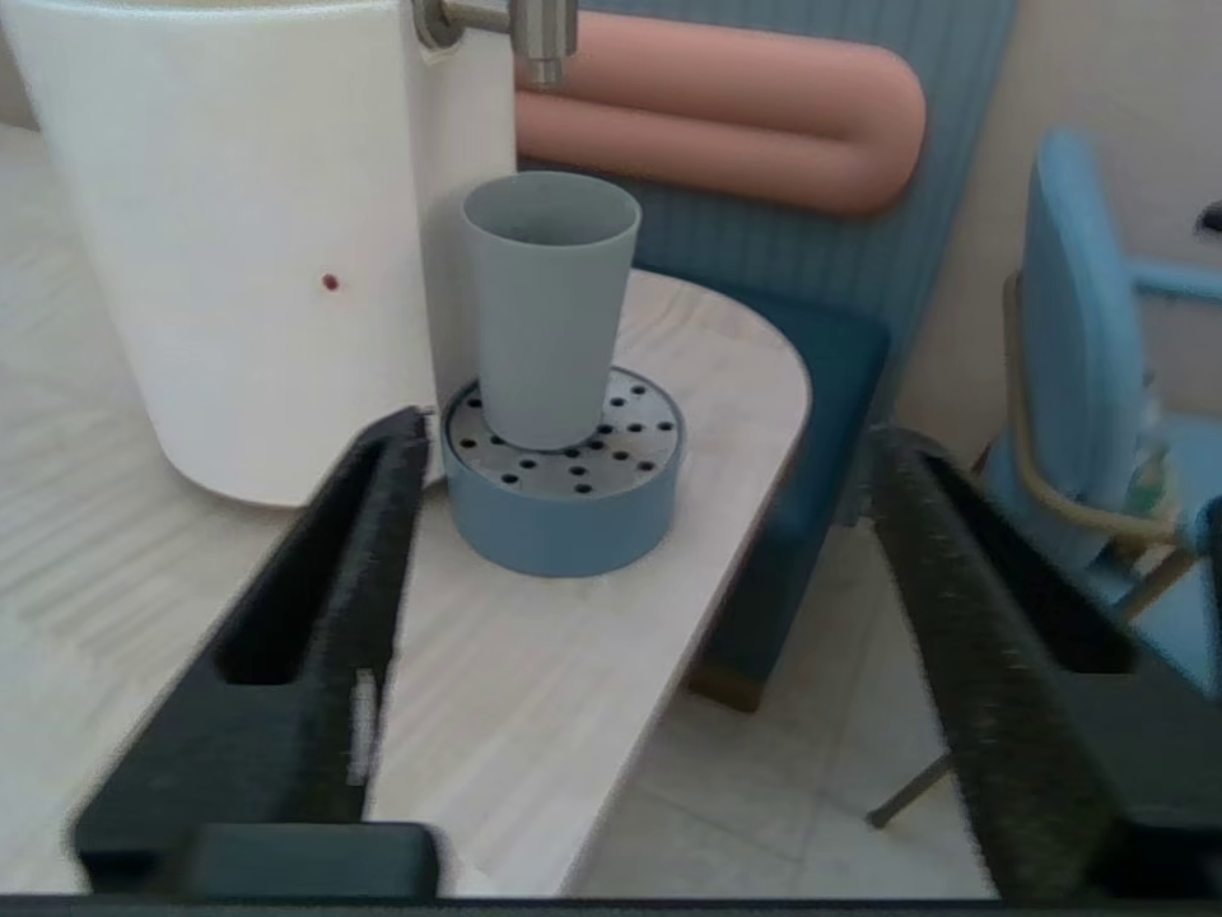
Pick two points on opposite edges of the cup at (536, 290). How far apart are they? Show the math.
True size ≈ 12.7 cm
Opposite edges: (506, 440), (560, 172)
Apparent size = √((560 - 506)² + (440 - 172)²) = 273 px
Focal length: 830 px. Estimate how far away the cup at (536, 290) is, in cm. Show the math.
Depth = focal length · true size / apparent size = 830 · 12.7 / 273 = 38.6 cm
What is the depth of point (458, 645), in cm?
37.6
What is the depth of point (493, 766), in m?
0.328
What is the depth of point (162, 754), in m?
0.077
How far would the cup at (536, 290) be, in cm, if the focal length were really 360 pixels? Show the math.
Depth = focal length · true size / apparent size = 360 · 12.7 / 273 = 16.7 cm
